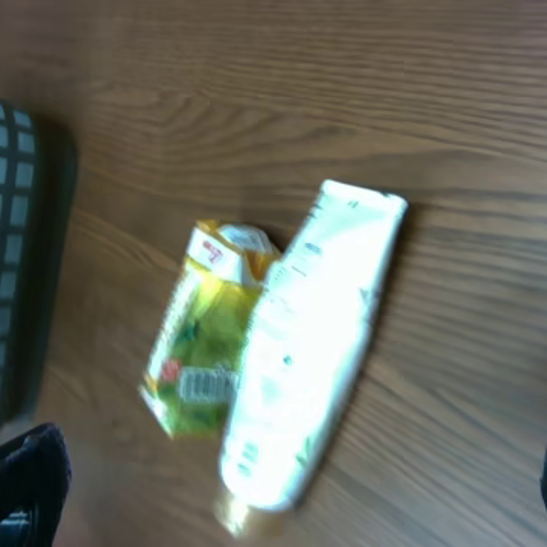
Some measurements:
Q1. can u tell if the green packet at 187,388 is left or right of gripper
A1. Left.

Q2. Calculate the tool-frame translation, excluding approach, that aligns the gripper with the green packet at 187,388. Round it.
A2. 7 cm left / 12 cm down.

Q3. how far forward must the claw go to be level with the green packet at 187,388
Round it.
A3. 17 cm.

